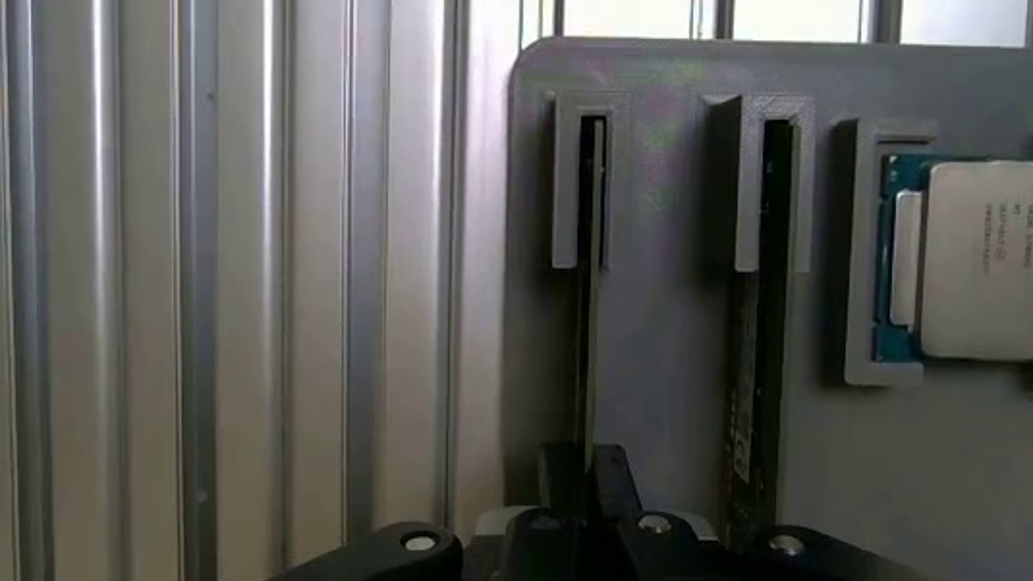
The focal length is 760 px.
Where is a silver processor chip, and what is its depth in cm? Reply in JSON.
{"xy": [1012, 226], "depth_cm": 15.7}
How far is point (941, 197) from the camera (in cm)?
15.7
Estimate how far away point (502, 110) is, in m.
0.177
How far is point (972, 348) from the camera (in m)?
0.160
